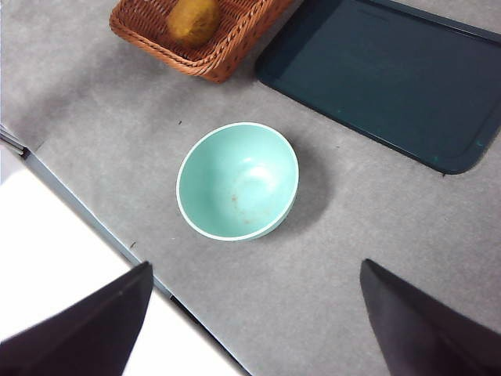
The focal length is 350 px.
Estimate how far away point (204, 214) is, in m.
0.354
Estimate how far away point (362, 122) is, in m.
0.371
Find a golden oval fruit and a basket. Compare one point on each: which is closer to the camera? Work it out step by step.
Golden oval fruit: at (193, 21), depth ~ 42.6 cm
Basket: at (227, 46), depth ~ 38.5 cm
Depths: 38.5 < 42.6
Closer: basket
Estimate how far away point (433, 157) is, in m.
0.338
